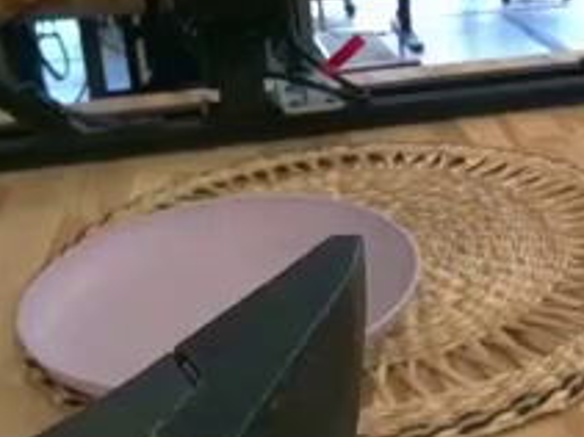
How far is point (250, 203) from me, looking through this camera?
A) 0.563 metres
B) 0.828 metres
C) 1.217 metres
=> A
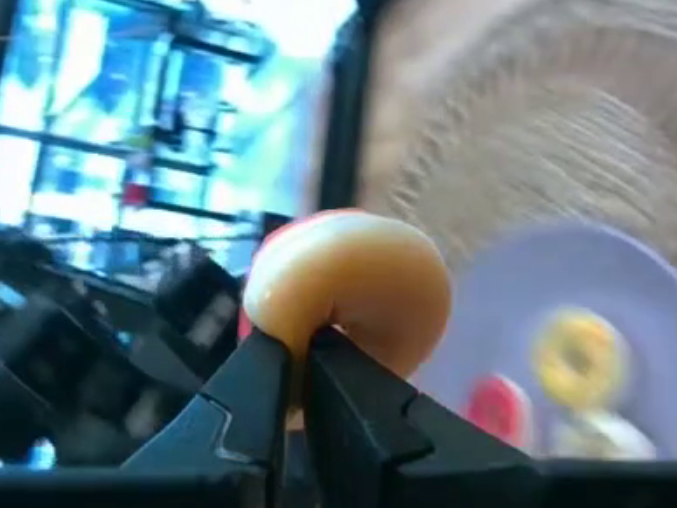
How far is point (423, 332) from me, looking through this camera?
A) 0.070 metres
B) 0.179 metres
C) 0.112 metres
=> C
